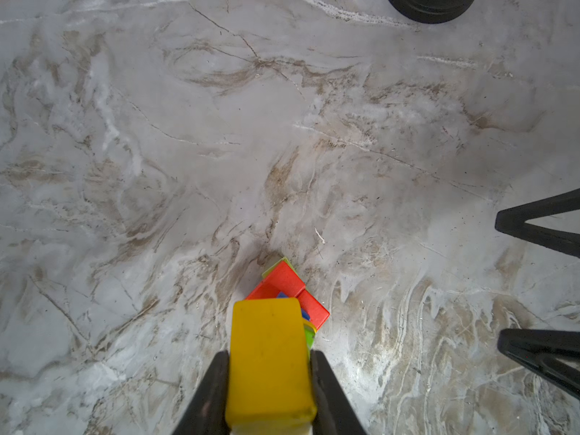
[INFO] camera-to-spot at x=353, y=334 distance: 9.9 inches
[INFO] camera-to-spot at x=31, y=88 distance: 10.4 inches
[INFO] the spot at x=390, y=315 depth (from camera): 10.1 inches
[INFO] farther item, the spot at x=321, y=385 vs the spot at x=543, y=115: the spot at x=543, y=115
[INFO] depth of the spot at x=539, y=383: 10.2 inches
[INFO] the spot at x=232, y=260 distance from viewpoint: 10.0 inches
[INFO] 3D dist the spot at x=353, y=334 to the spot at x=321, y=385: 7.8 inches
